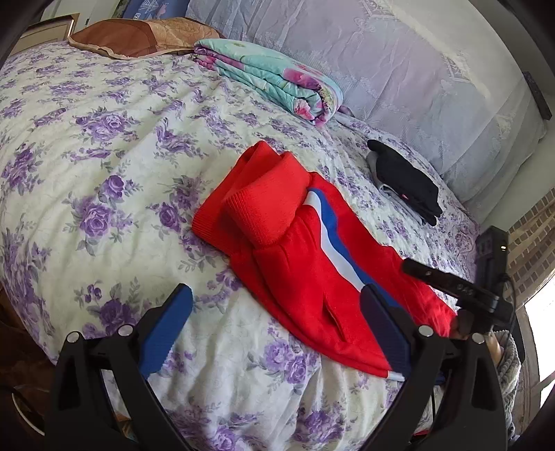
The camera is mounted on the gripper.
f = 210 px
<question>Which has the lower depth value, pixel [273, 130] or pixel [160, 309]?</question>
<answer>pixel [160, 309]</answer>
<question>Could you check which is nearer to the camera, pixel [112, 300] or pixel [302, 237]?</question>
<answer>pixel [112, 300]</answer>
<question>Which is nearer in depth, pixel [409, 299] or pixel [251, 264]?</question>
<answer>pixel [251, 264]</answer>
